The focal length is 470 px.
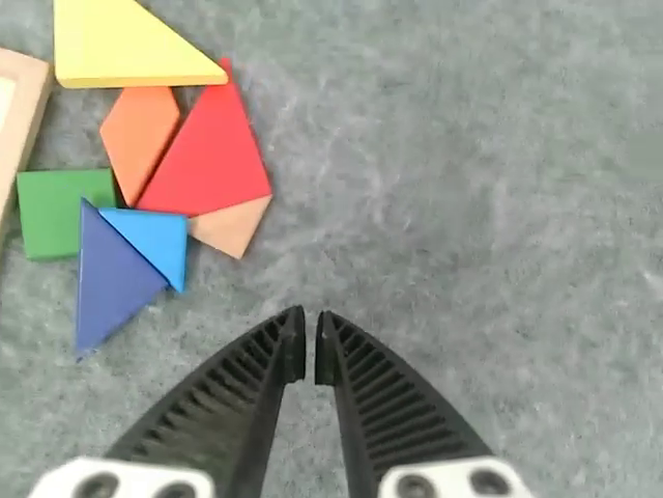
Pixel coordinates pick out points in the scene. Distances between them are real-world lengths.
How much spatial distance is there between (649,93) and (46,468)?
0.370 metres

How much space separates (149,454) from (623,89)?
1.027 ft

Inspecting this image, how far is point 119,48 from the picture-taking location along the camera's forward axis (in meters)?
0.201

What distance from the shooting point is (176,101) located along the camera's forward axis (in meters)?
0.222

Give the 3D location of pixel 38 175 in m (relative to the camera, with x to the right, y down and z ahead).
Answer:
(-0.119, -0.028, 0.196)

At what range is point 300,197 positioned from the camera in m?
0.231

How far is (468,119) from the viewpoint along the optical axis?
255 mm

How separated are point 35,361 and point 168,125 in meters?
0.115

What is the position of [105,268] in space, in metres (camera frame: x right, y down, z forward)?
(-0.091, 0.010, 0.195)

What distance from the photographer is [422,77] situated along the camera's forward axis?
0.826 feet

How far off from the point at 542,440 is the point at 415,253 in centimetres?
11.7

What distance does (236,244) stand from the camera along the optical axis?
215 millimetres

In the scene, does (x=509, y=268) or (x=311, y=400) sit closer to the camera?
(x=311, y=400)

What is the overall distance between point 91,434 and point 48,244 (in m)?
0.082

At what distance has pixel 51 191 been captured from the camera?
0.646 ft

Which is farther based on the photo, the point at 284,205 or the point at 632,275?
the point at 632,275

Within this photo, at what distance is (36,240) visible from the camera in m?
0.193

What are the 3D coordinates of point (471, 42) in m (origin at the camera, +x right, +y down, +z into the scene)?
(0.080, -0.111, 0.260)

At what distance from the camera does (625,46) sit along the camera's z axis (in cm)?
28.2

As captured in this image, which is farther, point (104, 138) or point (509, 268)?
point (509, 268)

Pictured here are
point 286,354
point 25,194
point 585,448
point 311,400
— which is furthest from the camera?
point 585,448

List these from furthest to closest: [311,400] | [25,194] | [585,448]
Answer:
[585,448] > [311,400] > [25,194]

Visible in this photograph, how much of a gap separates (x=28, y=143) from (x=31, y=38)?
1.98 inches
